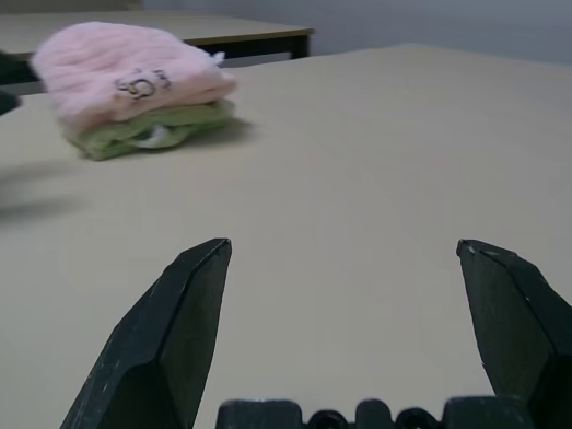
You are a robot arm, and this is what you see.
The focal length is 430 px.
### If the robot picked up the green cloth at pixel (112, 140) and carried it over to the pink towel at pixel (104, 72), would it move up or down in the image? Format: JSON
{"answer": "up"}

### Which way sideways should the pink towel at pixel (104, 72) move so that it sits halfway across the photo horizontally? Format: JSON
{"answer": "right"}

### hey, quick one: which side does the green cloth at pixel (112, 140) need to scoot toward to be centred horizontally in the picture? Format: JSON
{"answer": "right"}

